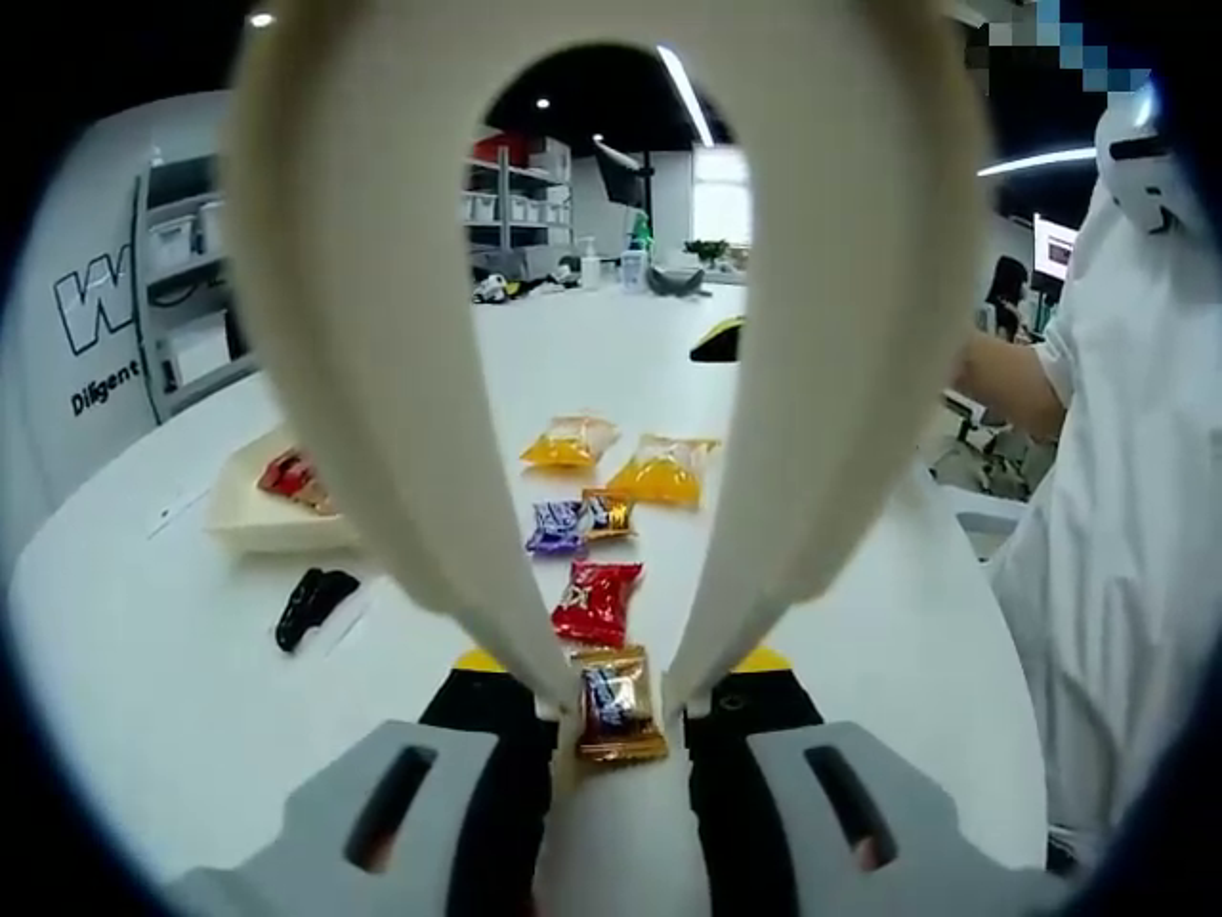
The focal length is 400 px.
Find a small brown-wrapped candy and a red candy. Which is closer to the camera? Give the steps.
Small brown-wrapped candy: at (621, 730), depth ≈ 10.3 cm
Red candy: at (592, 612), depth ≈ 14.0 cm
Comparison: 10.3 < 14.0
Closer to the camera: small brown-wrapped candy
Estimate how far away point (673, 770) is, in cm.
9.4
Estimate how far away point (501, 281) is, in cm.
109.4
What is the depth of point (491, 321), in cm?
76.7
